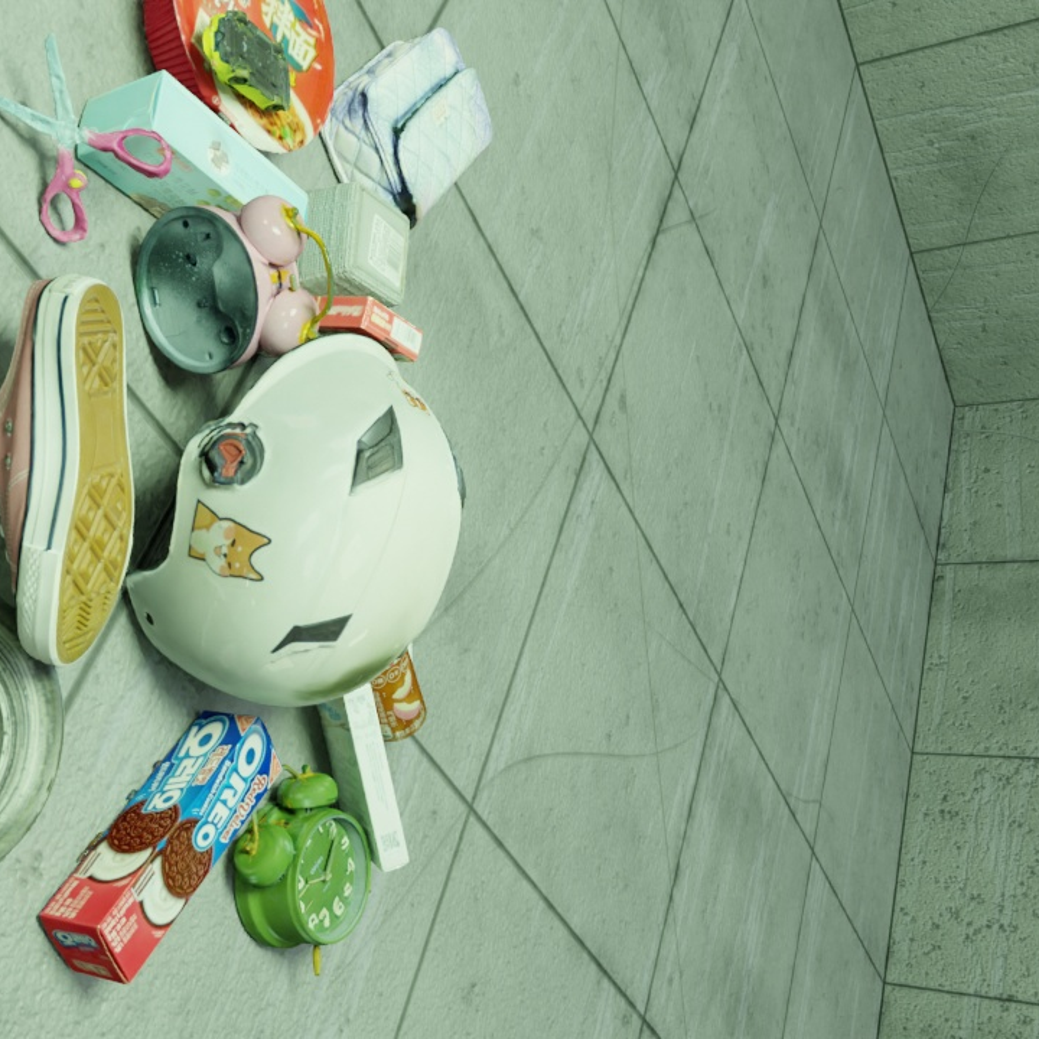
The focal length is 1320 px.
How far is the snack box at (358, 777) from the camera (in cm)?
108.2
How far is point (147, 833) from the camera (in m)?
0.890
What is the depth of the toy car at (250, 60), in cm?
95.2
